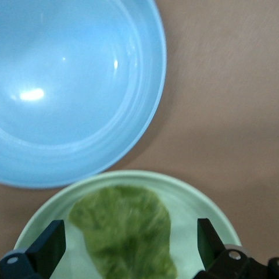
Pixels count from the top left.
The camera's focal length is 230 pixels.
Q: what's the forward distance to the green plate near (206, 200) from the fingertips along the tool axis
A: around 1.4 centimetres
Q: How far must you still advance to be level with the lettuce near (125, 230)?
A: around 2.4 centimetres
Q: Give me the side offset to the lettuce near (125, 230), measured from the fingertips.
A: left by 0.7 centimetres
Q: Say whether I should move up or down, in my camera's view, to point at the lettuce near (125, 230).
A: down
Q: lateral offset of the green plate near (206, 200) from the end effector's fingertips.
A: right by 5.8 centimetres
